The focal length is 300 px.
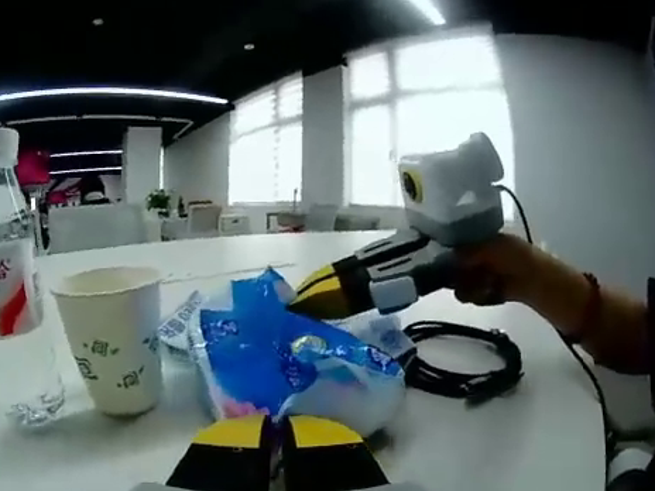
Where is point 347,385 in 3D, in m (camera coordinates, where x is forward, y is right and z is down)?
(0.115, 0.010, 0.058)

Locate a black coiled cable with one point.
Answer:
[466,349]

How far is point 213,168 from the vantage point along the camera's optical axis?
4.774m

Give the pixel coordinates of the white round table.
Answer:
(515, 455)

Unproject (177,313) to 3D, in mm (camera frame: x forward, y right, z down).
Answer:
(242, -136, 61)

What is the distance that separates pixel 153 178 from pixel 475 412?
19.617 feet

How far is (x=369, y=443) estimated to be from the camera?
5.53 inches

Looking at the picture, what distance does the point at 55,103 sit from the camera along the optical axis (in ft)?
8.688

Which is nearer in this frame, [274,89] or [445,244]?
[445,244]

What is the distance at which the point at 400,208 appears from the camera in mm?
2647

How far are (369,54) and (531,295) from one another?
3.184 m

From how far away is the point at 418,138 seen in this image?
245.7 cm

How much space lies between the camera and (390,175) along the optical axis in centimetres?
268.8

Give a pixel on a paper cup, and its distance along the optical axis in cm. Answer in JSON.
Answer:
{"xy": [119, 339], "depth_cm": 12.1}

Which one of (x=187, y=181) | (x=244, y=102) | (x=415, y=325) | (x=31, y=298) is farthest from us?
(x=187, y=181)

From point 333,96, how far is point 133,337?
3.300 meters

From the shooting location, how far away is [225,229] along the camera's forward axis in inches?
130.92

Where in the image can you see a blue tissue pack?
(283, 363)

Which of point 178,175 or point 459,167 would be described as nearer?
point 459,167

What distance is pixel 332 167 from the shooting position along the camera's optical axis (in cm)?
307.4

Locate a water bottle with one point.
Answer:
[4, 299]

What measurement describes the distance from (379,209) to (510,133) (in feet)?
4.672
